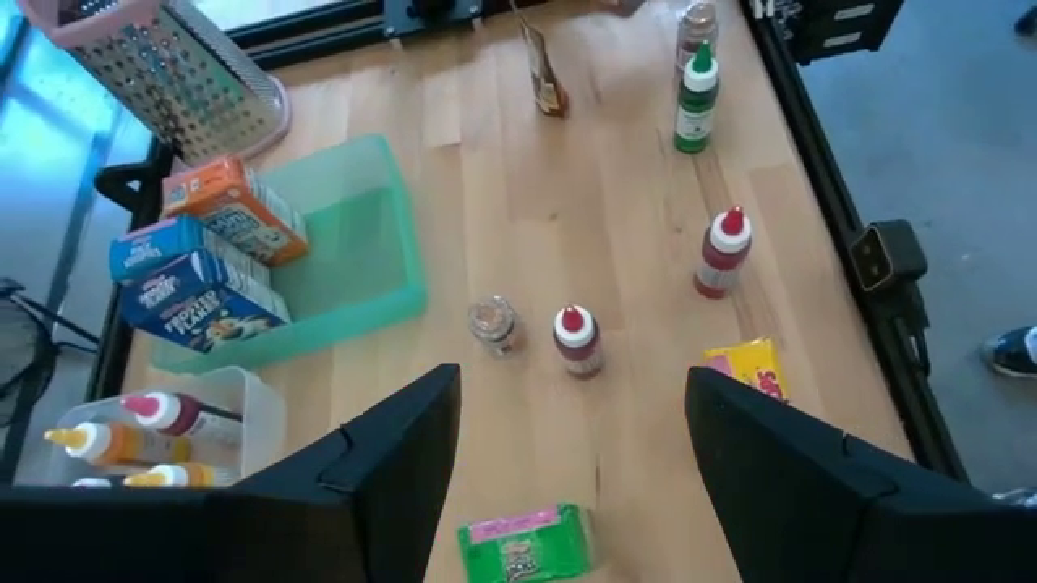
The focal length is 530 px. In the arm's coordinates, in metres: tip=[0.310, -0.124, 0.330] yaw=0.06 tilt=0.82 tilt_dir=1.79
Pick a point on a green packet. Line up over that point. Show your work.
Green packet: pixel (522, 541)
Going straight down, the gripper lands at: (611, 511)
Offset right in the picture ≈ -0.049 m
Offset up in the picture ≈ -0.024 m
Picture right, in the arm's axes = (cos(yaw), sin(yaw)) = (cos(0.06), sin(0.06)) = (0.998, 0.060)
Picture up, in the arm's axes = (-sin(yaw), cos(yaw)) = (-0.060, 0.998)
Move = offset right · picture right + offset up · picture up = -0.049 · (0.998, 0.060) + (-0.024) · (-0.060, 0.998) = (-0.047, -0.027) m
Goal = tip + move = (0.310, -0.124) + (-0.047, -0.027) = (0.263, -0.151) m
Length of the move = √((-0.047)² + (-0.027)²) = 0.054 m
Lined up before the move (within 0.02 m)? 0.054 ≥ 0.02, so no
